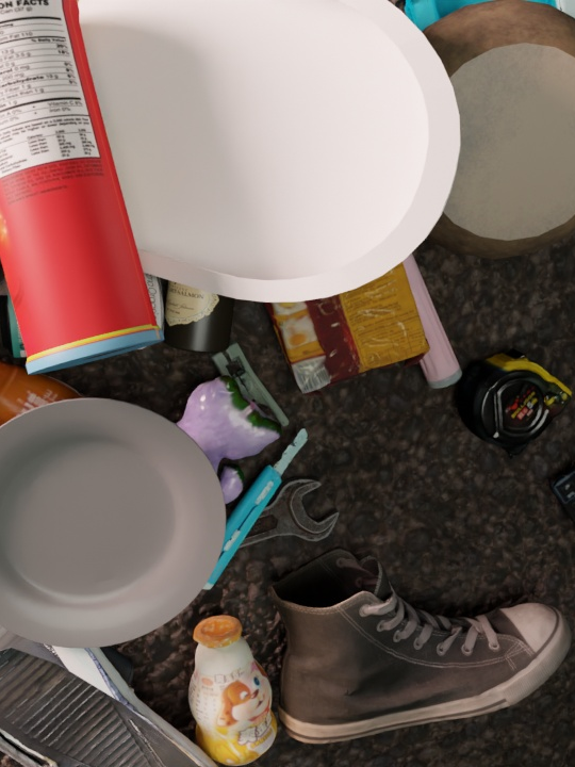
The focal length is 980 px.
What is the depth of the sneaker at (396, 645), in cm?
74.0
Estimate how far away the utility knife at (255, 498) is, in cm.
70.8
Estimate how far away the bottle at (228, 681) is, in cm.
73.2
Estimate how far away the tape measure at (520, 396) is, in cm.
72.6
